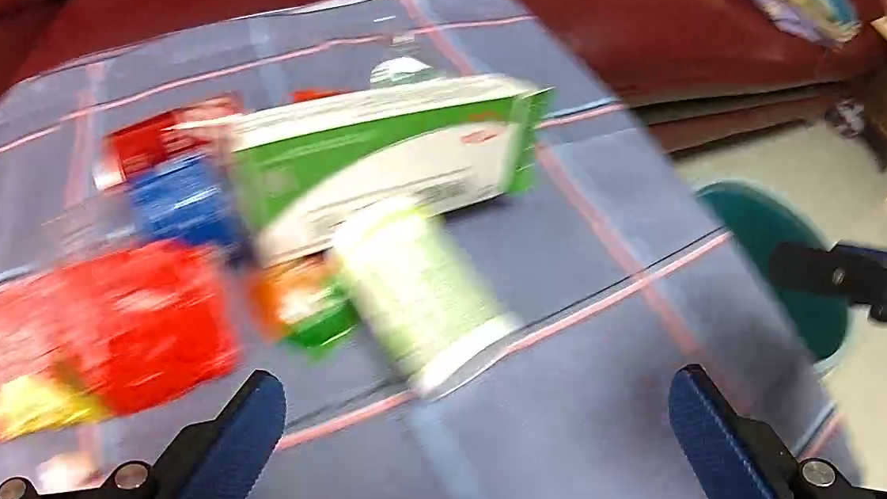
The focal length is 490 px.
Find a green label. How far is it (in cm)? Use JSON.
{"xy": [418, 295], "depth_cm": 21.0}
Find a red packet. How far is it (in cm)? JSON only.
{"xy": [88, 334], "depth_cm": 16.1}
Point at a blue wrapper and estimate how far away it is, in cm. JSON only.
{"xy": [180, 203], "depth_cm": 20.2}
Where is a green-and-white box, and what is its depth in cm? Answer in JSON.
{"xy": [398, 160], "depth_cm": 23.0}
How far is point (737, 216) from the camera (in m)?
0.50
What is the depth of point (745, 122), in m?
1.07
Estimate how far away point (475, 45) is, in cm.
43.7
